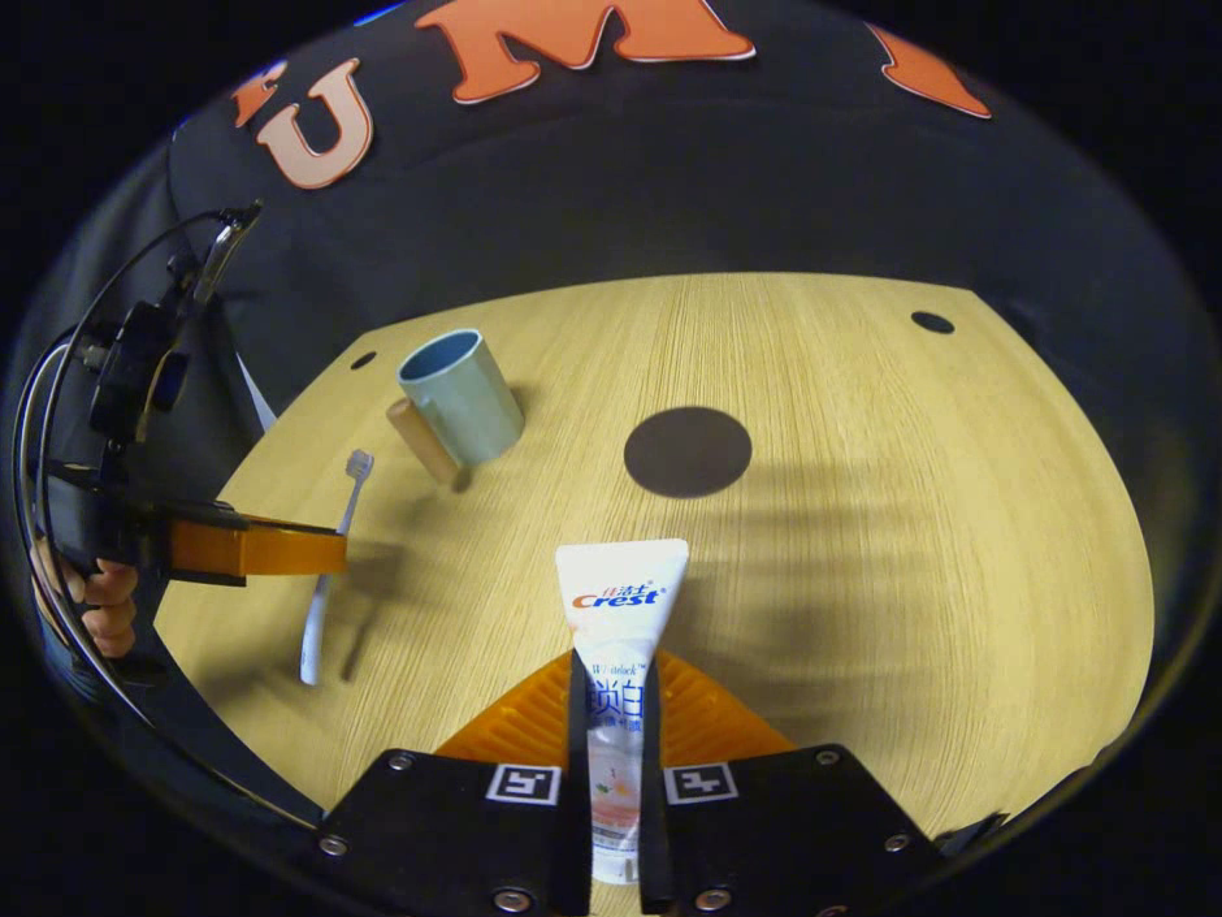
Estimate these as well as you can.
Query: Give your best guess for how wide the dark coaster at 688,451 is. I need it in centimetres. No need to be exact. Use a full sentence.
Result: The width across the dark coaster at 688,451 works out to 10 cm.
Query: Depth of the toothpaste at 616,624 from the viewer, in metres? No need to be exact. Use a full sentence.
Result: Looking through the camera, the toothpaste at 616,624 is about 0.13 m away.
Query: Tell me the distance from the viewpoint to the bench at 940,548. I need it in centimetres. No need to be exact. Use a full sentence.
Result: From the viewpoint of this photo, the bench at 940,548 is 21 cm away.
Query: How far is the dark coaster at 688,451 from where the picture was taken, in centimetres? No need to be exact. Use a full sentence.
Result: Seen from the camera, the dark coaster at 688,451 lies at a depth of 32 cm.
